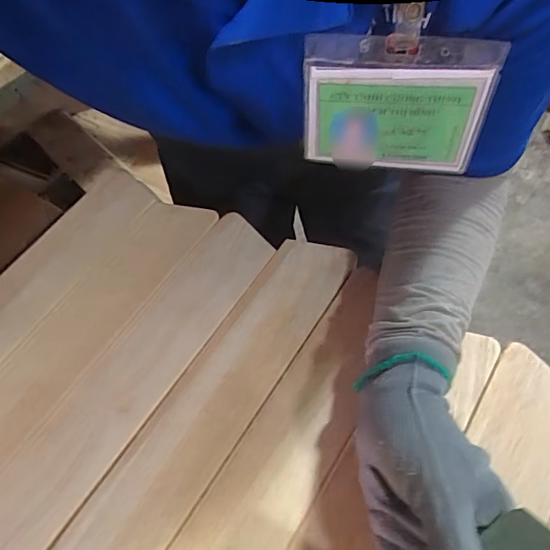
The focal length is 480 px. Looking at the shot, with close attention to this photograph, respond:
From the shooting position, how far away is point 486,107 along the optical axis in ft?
0.849

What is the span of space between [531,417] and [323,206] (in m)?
0.303

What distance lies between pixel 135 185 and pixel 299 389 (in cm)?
25.0

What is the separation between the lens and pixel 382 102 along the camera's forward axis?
0.871 feet

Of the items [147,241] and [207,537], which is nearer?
[207,537]

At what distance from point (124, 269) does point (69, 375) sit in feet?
0.316

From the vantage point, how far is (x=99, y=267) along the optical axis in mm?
397

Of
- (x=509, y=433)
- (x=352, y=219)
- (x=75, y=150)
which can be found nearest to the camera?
(x=509, y=433)

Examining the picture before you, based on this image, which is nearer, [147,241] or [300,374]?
[300,374]

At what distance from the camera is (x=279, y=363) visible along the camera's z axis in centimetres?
34.8

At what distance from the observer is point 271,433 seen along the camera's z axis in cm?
31.9

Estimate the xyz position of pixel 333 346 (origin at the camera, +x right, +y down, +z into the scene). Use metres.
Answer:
(0.044, 0.053, 0.355)

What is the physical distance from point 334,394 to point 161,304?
0.493 ft

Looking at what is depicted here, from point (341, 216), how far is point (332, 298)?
0.651 ft

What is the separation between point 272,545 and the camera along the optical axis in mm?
282

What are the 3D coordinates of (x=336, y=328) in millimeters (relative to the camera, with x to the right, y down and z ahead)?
(47, 41, 365)

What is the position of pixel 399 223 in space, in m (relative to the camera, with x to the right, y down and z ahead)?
(0.096, -0.039, 0.364)

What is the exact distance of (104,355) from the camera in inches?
13.76

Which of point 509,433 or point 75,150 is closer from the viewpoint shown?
point 509,433

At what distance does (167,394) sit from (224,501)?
81 mm

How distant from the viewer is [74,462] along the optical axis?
1.010 feet

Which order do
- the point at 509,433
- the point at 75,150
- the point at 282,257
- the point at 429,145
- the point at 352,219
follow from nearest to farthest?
the point at 429,145 < the point at 509,433 < the point at 282,257 < the point at 352,219 < the point at 75,150

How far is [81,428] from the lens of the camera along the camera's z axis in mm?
319
